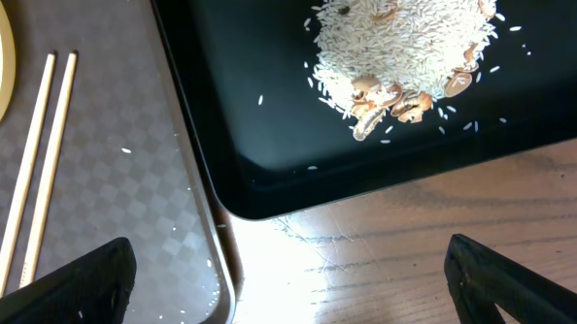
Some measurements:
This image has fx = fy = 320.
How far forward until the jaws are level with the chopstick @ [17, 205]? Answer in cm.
~13.3 cm

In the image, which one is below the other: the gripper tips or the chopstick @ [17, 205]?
the gripper tips

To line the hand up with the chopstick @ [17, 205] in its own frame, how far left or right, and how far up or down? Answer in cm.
left: 21.2 cm, down: 7.2 cm

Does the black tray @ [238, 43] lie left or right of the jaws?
left

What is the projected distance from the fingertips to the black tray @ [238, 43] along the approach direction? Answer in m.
~0.159 m

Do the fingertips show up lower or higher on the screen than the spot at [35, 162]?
lower

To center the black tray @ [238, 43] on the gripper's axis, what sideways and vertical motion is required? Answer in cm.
left: 3.3 cm, up: 4.7 cm

